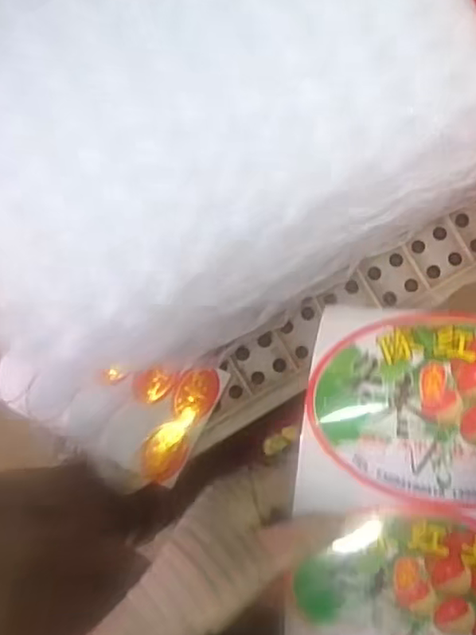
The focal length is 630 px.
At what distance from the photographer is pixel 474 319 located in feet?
1.17

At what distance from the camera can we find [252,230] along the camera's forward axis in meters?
0.40

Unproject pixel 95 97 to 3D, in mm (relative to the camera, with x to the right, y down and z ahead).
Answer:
(-86, -137, 438)

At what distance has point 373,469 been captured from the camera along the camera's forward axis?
366 mm

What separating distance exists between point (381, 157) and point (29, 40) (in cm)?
24.0

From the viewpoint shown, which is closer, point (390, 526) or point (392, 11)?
point (390, 526)

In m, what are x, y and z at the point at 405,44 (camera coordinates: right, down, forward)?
(0.106, -0.168, 0.396)

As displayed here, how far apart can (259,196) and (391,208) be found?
9.4 cm

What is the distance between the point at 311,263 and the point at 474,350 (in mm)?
153

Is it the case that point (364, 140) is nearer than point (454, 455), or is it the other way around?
point (454, 455)

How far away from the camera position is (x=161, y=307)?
0.42 metres

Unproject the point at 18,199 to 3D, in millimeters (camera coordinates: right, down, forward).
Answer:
(-131, -70, 429)

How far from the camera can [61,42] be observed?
1.475 ft

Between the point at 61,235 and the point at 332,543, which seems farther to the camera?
the point at 61,235

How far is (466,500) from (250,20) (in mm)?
333

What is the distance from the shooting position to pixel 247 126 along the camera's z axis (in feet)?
1.36

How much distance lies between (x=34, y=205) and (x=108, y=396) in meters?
0.22

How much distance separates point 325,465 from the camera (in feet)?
1.22

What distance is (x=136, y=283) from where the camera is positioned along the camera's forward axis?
0.41 metres

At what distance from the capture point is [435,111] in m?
0.39

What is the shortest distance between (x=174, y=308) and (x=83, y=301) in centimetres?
5.5
